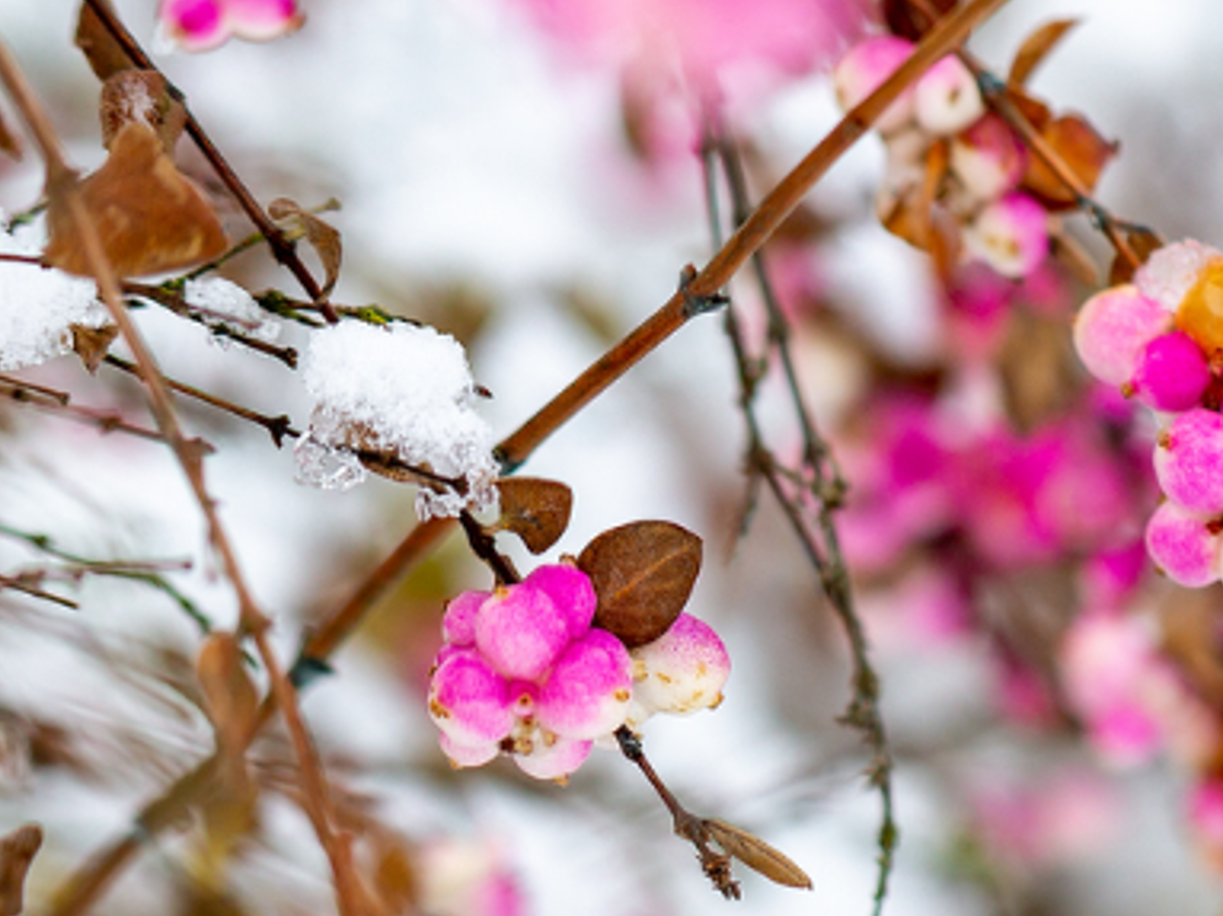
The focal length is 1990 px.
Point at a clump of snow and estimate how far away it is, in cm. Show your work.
Location: (394, 410)
Endpoints: (301, 349), (496, 473)
Size in pixels = √((496 - 301)² + (473 - 349)²) = 231 px
Physical size ≈ 2.1 cm
Depth = focal length × physical size / size in pixels = 1990 × 2.1 / 231 = 18.1 cm
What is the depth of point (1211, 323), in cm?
18.8
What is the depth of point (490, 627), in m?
0.176
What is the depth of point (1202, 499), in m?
0.186
